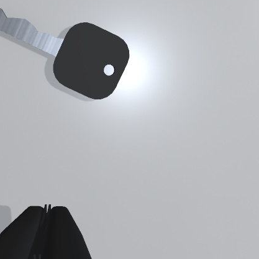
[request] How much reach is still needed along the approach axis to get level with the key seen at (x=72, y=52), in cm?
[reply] 1.8
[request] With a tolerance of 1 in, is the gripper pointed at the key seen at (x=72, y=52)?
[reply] Nope.
